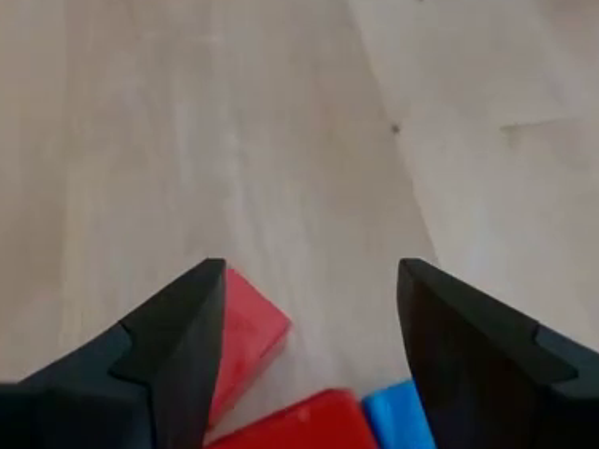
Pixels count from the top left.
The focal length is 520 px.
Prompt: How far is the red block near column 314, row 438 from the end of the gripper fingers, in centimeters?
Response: 5.7 centimeters

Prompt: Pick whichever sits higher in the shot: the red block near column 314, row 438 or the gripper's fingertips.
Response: the gripper's fingertips

